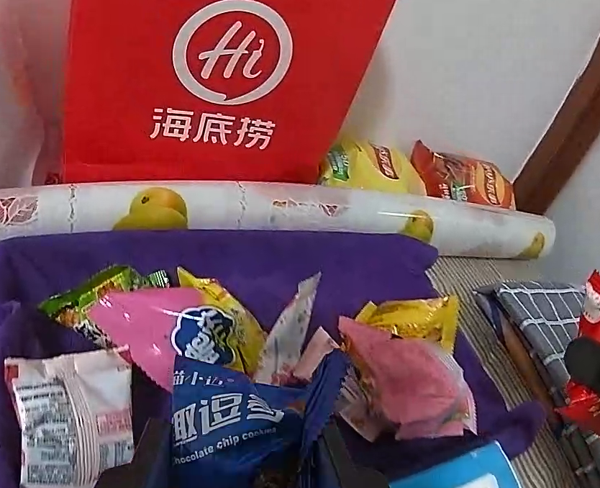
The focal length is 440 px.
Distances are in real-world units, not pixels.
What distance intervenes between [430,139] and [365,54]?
0.287m

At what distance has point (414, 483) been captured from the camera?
194 millimetres

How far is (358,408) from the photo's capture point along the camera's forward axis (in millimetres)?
260

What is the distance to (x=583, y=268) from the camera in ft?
2.077

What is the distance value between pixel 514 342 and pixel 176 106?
37.4 centimetres

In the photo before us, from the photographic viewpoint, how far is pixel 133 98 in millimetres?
289

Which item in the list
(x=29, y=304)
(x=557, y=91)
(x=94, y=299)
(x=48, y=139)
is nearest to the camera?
(x=94, y=299)

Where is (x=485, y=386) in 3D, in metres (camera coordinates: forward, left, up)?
(0.306, -0.145, -0.103)

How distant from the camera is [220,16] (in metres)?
0.268

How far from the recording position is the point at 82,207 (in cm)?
26.9

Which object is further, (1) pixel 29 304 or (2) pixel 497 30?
(2) pixel 497 30

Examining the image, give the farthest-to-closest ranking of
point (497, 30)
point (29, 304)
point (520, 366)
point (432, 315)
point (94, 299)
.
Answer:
point (497, 30), point (520, 366), point (432, 315), point (29, 304), point (94, 299)

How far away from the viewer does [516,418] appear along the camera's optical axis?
0.280 meters

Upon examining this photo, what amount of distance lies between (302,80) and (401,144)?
0.280 m

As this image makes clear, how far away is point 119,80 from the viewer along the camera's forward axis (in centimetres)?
27.6

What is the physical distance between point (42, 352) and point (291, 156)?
250mm

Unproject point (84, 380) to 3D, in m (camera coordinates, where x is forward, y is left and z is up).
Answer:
(0.180, 0.099, -0.061)

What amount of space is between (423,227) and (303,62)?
0.197 meters

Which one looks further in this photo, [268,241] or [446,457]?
[268,241]

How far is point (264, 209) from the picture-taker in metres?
0.336

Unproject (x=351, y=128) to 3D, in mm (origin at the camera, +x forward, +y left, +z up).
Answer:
(528, -65, 142)

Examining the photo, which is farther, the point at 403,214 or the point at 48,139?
the point at 403,214

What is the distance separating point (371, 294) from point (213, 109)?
197 mm
